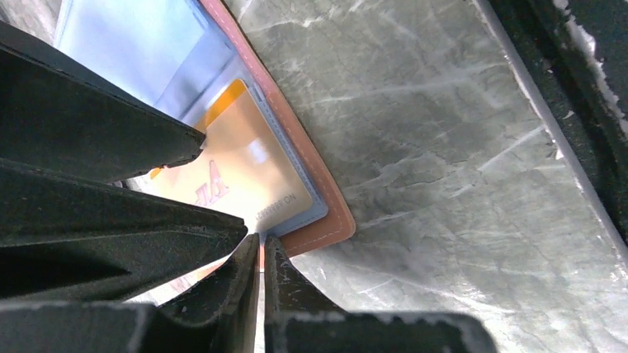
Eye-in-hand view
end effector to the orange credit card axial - 1.7 cm
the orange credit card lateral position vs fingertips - Left 0.9 cm
